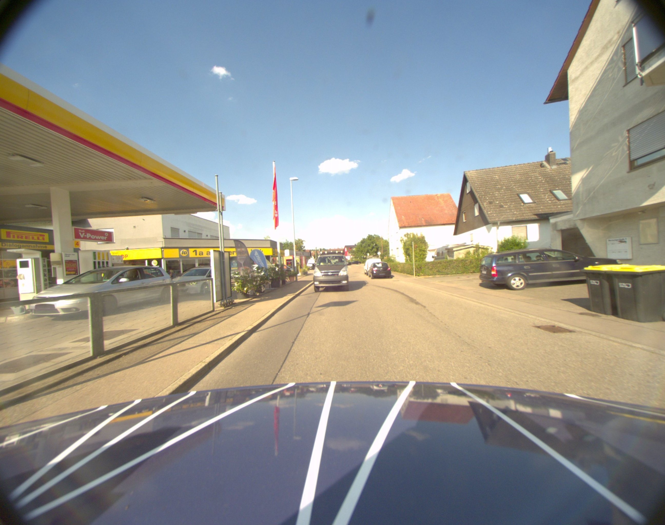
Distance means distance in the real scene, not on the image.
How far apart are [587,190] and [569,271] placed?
145 inches

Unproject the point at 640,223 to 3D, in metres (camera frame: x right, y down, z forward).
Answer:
(10.92, -1.46, 8.33)

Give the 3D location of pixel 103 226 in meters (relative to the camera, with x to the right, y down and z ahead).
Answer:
(-19.15, -3.17, 19.44)

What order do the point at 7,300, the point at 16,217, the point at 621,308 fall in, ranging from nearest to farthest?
the point at 621,308 → the point at 16,217 → the point at 7,300

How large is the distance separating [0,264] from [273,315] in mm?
28721

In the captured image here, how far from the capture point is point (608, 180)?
830cm

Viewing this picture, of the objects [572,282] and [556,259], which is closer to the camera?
[572,282]

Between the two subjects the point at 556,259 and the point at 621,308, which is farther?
the point at 556,259

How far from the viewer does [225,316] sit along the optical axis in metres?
7.11

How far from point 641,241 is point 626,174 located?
255 centimetres

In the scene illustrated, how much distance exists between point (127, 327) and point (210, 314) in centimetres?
215

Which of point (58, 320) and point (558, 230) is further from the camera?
point (558, 230)

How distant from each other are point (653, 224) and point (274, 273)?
15574 mm

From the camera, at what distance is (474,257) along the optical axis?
61.6 feet

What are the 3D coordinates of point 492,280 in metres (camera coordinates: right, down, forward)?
(6.23, 0.60, 9.18)

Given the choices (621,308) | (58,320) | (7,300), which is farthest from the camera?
(7,300)

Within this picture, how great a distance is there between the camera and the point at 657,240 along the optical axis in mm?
7762

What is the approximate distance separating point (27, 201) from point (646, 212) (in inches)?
909

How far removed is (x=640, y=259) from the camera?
837 cm

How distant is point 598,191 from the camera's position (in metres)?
8.73

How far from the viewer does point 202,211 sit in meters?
13.4

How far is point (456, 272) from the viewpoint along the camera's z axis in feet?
57.6

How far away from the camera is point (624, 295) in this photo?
4.70 m
